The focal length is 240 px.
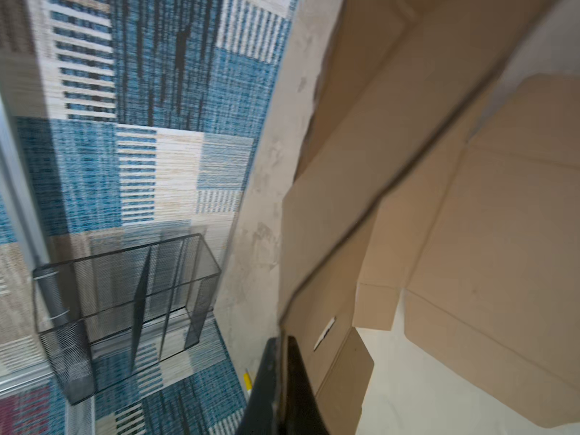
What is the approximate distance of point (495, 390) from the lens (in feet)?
0.775

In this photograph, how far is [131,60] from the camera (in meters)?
0.350

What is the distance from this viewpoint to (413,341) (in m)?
0.289

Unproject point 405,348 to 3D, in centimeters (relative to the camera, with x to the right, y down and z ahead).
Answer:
(13.9, 14.9, 30.4)

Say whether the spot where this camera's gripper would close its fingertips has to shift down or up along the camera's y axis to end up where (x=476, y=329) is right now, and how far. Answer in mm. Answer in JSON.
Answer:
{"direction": "down", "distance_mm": 38}

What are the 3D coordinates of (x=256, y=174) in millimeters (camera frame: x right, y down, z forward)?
(-74, -87, 529)

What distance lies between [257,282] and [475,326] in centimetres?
43.8

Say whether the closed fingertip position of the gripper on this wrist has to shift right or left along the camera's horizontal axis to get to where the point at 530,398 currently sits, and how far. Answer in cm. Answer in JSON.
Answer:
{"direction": "right", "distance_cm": 20.1}

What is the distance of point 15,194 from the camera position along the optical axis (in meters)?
0.327

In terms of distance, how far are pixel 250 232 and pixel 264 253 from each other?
70 millimetres

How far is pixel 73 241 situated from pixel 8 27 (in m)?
0.335

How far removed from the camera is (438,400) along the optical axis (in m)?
0.282

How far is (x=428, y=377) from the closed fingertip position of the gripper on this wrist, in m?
0.279

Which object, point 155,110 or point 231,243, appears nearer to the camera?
point 155,110

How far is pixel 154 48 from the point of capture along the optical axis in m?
0.355

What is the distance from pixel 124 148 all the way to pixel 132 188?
0.270 ft

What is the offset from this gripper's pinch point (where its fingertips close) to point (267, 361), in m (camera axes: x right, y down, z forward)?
(-0.003, -0.006, -0.015)

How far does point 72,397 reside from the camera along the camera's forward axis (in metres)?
0.512

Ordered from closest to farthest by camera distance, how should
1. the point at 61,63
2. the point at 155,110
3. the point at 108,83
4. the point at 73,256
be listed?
the point at 61,63 < the point at 108,83 < the point at 155,110 < the point at 73,256

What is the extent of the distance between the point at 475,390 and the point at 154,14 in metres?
0.574

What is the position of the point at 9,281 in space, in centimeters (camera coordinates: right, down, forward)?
(-53.0, 11.4, 44.2)

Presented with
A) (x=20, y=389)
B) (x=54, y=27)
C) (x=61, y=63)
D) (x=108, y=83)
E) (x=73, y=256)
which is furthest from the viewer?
(x=20, y=389)

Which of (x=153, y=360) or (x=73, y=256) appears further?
(x=153, y=360)

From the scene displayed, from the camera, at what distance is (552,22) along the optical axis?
0.189 metres

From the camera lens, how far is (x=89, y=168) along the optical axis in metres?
0.406

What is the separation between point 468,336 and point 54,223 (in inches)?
24.57
